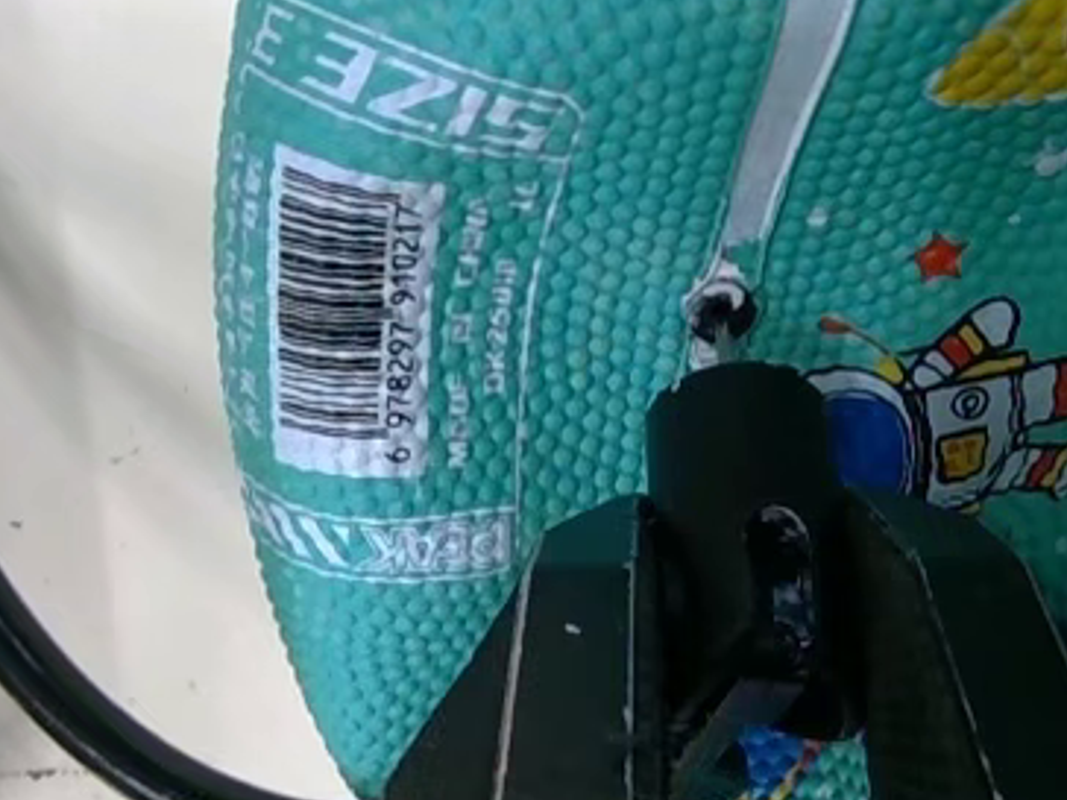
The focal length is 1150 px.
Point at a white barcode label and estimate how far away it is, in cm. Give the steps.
Location: (356, 235)
Endpoints: (337, 476), (359, 175)
Span in pixels = √((359 - 337)² + (476 - 175)²) = 302 px
True span ≈ 2.7 cm
Distance from the camera = focal length · true span / span in pixels = 1150 · 2.7 / 302 = 10.3 cm
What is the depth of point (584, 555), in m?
0.09
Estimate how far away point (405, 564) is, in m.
0.11
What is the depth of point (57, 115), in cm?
16.5
